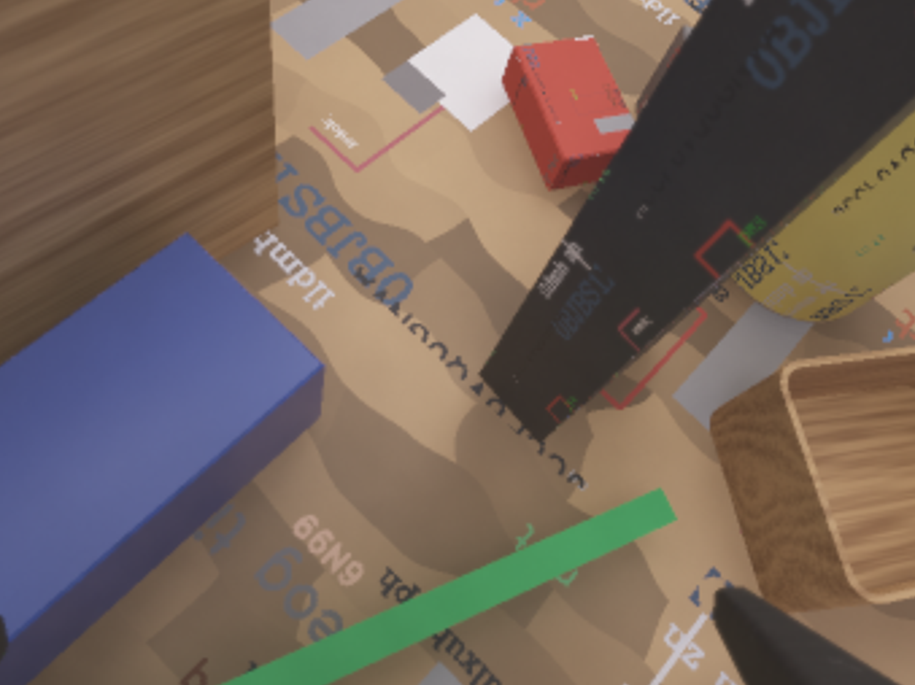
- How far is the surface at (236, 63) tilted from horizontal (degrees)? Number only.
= 90
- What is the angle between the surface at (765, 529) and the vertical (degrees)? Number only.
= 0
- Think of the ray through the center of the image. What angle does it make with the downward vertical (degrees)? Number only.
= 26
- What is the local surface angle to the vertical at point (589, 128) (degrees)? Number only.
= 90
